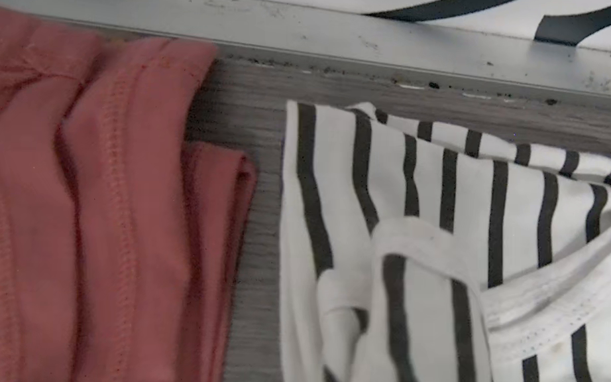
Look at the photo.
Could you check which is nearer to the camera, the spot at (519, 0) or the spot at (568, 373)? spot at (568, 373)
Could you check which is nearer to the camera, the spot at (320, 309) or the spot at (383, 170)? spot at (320, 309)
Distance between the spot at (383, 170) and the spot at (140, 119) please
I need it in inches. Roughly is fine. 3
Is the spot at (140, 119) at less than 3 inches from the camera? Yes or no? no
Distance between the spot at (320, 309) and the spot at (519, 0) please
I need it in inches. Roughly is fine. 5
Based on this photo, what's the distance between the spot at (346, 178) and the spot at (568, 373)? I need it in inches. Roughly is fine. 4
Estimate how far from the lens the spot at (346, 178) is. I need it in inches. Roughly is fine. 6
